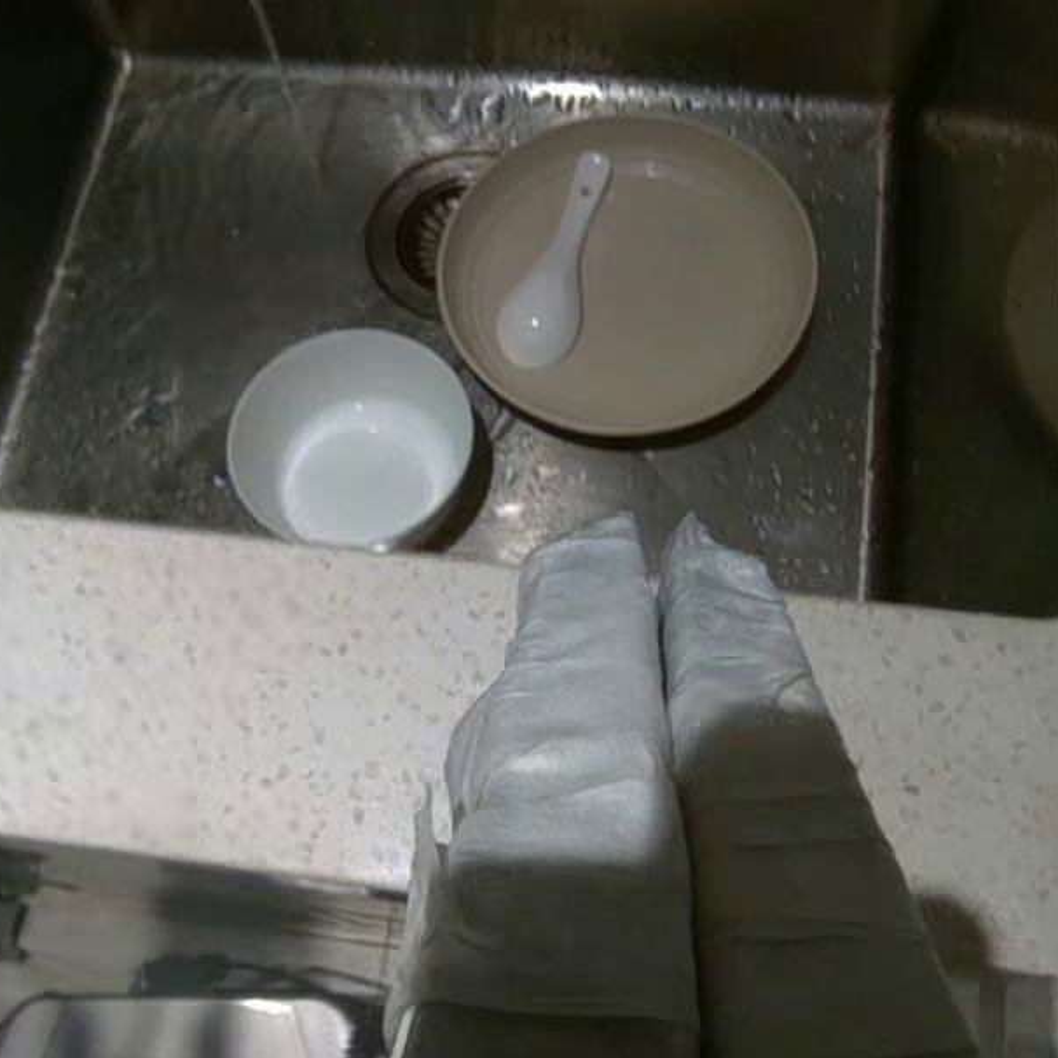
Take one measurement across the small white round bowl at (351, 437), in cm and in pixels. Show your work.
Actual size ≈ 12.7 cm
Edge pixels: (230, 422), (469, 452)
Apparent size = √((469 − 230)² + (452 − 422)²) = 241 px
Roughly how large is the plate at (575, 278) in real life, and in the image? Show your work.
Actual size ≈ 20.8 cm
Edge pixels: (439, 278), (816, 278)
Apparent size = 816 − 439 = 377 px
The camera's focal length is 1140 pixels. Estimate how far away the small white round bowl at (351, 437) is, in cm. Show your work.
Depth = focal length × actual size / apparent size = 1140 × 12.7 / 241 = 60.1 cm
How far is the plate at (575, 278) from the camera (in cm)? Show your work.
Depth = focal length × actual size / apparent size = 1140 × 20.8 / 377 = 62.9 cm
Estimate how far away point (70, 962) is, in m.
1.172
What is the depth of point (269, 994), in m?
0.935
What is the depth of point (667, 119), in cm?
65.9
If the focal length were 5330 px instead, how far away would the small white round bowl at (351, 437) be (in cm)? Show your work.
Depth = focal length × actual size / apparent size = 5330 × 12.7 / 241 = 280.9 cm
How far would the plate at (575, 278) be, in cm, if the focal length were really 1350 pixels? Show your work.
Depth = focal length × actual size / apparent size = 1350 × 20.8 / 377 = 74.5 cm
